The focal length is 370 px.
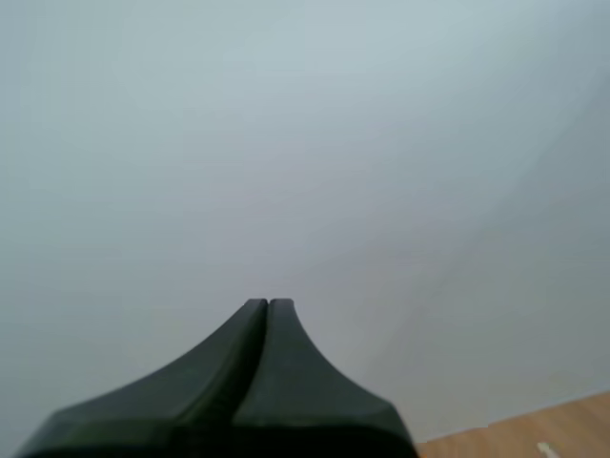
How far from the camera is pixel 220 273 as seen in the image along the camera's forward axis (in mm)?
503

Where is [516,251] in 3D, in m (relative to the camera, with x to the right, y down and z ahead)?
(0.293, 0.034, 0.528)

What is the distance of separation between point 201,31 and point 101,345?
44.0 cm

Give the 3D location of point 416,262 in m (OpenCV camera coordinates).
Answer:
(0.148, 0.049, 0.520)

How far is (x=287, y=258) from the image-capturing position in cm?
50.5

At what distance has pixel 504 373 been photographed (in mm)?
559

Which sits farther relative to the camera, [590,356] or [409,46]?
[590,356]

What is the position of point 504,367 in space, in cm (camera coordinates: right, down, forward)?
(29.3, 21.3, 55.8)

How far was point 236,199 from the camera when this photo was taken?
48.9 cm

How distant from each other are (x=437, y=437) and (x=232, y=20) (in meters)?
0.66

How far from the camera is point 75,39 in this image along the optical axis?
447 mm

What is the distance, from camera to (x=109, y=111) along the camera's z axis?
0.46 m

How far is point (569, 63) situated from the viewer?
0.49 m

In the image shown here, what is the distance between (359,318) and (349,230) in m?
0.13

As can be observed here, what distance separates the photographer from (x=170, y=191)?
0.48 metres

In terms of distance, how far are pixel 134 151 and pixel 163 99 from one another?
0.07 metres

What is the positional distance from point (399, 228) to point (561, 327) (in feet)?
0.98

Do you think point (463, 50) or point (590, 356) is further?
point (590, 356)

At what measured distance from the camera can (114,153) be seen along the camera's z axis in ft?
1.54

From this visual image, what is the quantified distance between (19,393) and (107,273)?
0.22 meters
